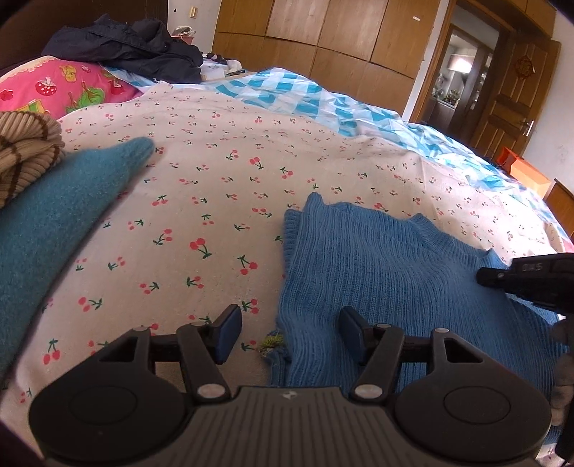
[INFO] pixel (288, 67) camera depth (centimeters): 173.7
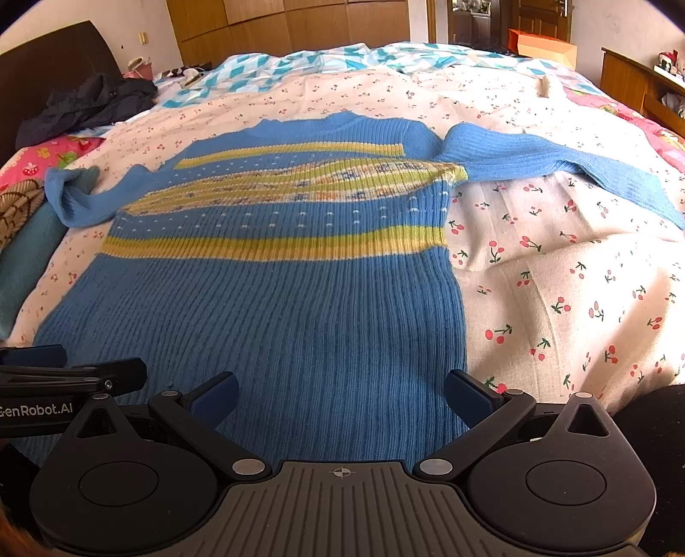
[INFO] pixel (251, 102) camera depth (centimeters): 46.5
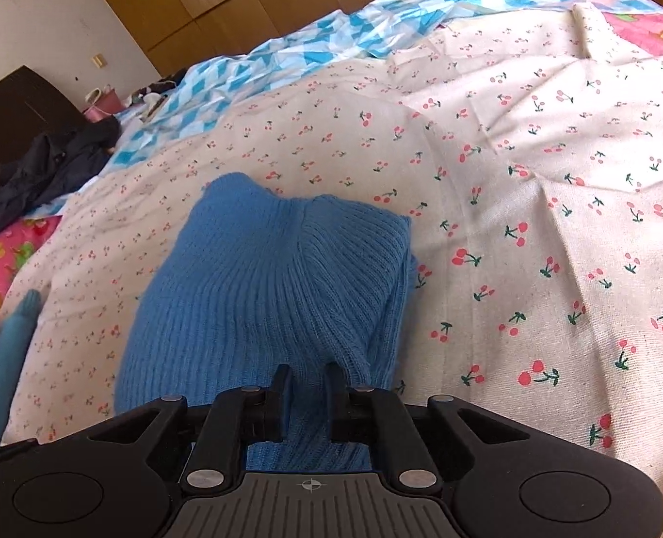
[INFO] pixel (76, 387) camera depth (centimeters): 27.5
